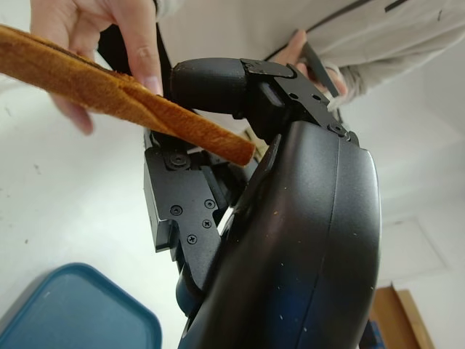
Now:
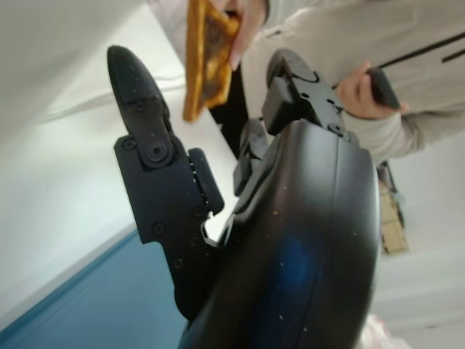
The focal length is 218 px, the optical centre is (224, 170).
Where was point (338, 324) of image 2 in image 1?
on the gripper
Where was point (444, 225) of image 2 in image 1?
[377, 151]
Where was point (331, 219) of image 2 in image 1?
on the gripper
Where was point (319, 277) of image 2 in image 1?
on the gripper
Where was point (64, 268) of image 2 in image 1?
out of view
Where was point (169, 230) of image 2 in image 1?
on the gripper
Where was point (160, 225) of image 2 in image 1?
on the gripper
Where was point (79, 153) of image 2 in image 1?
out of view
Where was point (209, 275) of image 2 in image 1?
on the gripper
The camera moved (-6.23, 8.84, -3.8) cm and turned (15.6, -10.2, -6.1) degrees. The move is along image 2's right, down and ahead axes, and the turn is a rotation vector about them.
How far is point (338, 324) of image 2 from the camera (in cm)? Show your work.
Same point in image 1: it moves with the camera, so can't triangulate
Estimated depth ≈ 5.2 cm
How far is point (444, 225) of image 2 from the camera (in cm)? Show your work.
Same point in image 1: (377, 151)
Lens distortion: too large to triangulate
Estimated depth ≈ 263.8 cm
